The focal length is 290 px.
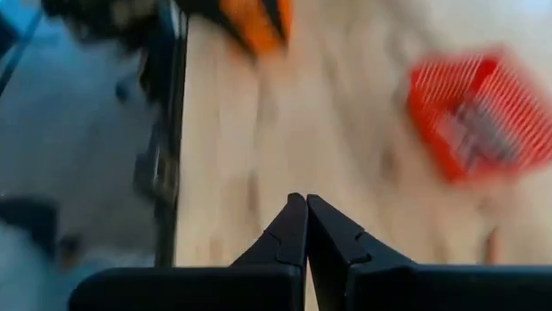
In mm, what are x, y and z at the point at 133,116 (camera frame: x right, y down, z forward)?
(-744, -205, 1519)

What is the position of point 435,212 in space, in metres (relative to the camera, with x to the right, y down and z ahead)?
(0.169, 0.060, 0.298)

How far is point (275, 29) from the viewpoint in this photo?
0.192m

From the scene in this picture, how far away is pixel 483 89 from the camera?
1.170ft

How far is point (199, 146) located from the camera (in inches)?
14.87

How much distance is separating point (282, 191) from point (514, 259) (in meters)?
0.236

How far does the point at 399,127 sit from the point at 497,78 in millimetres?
126

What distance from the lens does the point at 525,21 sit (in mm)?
438

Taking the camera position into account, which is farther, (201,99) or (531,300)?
(201,99)

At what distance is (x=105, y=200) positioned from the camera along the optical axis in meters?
1.264

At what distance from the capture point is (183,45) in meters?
0.498

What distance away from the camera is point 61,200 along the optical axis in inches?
50.87

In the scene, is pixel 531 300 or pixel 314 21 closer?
pixel 531 300

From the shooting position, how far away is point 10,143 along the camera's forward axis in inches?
59.95

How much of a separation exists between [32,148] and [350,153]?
1.757 meters

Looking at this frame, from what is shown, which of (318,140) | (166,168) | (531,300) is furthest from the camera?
(318,140)

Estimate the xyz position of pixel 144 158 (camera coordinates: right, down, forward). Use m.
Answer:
(-0.141, 0.003, 0.311)

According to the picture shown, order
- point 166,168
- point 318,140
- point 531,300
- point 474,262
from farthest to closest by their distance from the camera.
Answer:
point 318,140, point 166,168, point 474,262, point 531,300

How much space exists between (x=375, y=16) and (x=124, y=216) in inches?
46.88

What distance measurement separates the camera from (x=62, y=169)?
1387 mm

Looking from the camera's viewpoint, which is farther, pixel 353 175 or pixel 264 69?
pixel 264 69

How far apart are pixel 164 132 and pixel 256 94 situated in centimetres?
13.9

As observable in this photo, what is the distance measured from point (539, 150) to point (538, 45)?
22.1cm
